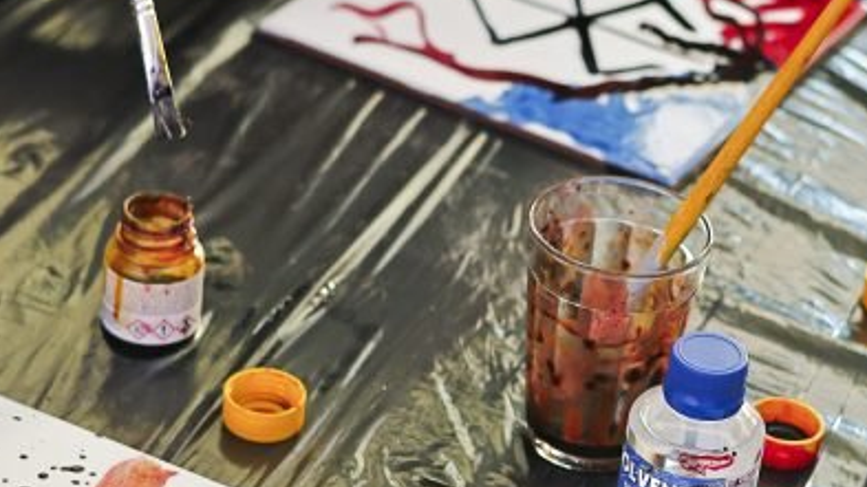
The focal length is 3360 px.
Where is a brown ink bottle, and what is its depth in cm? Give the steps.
Position in the image: (153, 276)
Endpoints: (144, 355), (159, 192)
Apparent size = √((159 - 144)² + (355 - 192)²) = 164 px
Real size ≈ 5.9 cm
Depth = focal length × real size / apparent size = 3360 × 5.9 / 164 = 120.9 cm
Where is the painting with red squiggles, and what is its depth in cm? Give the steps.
Position in the image: (563, 23)
Endpoints: (283, 5), (839, 40)
Apparent size = √((839 - 283)² + (40 - 5)²) = 557 px
Real size ≈ 24.1 cm
Depth = focal length × real size / apparent size = 3360 × 24.1 / 557 = 145.4 cm
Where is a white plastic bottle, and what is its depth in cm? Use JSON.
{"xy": [687, 479], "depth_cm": 110.9}
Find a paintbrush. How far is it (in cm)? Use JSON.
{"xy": [790, 67], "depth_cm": 115.7}
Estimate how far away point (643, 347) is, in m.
1.180
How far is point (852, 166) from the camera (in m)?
1.404
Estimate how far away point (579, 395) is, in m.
1.184
